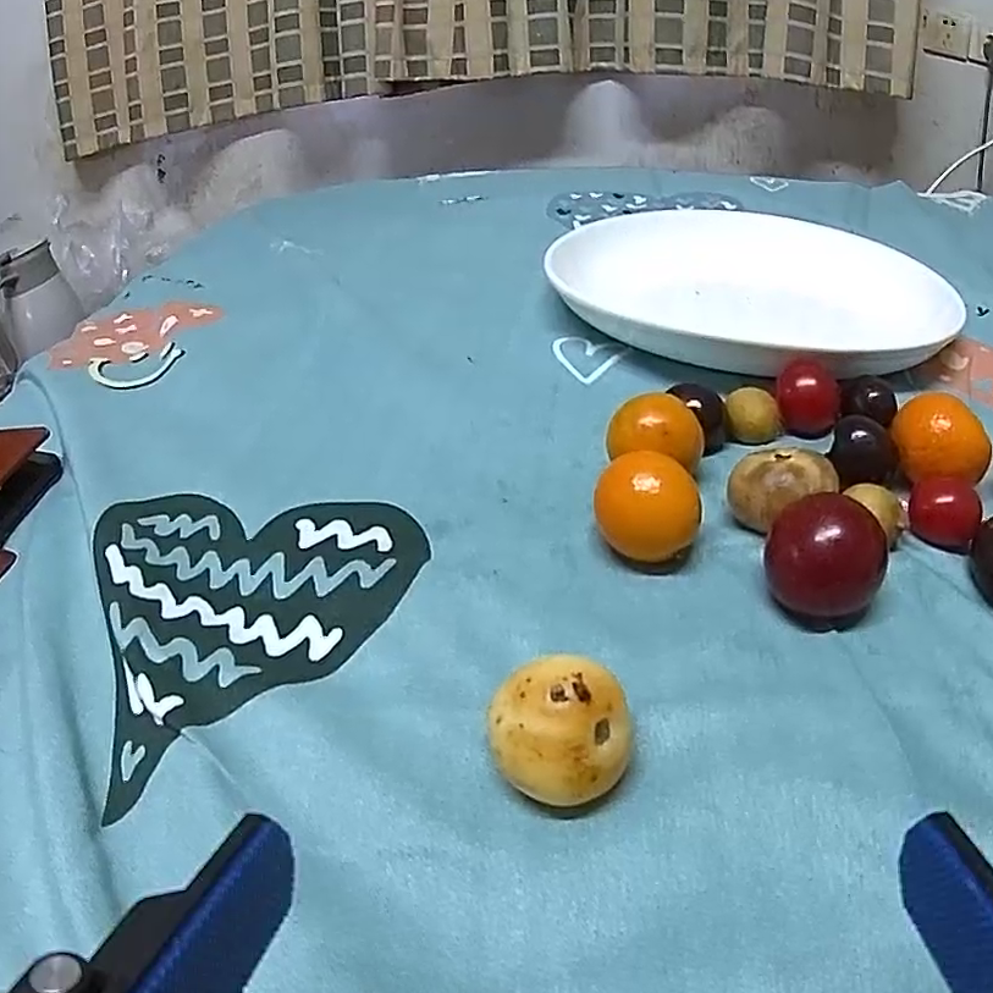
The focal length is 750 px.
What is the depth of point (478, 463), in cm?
31.3
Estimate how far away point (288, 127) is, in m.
1.036
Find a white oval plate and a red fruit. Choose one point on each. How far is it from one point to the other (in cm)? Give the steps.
White oval plate: at (718, 288), depth ≈ 45.5 cm
Red fruit: at (821, 549), depth ≈ 23.0 cm
Gap in the image plane ≈ 18.9 cm
Depth gap = 45.5 - 23.0 = 22.5 cm
Straight-line distance = √(gap in the image plane² + depth gap²) = √(18.9² + 22.5²) = 29.4 cm
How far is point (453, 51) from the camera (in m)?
0.855
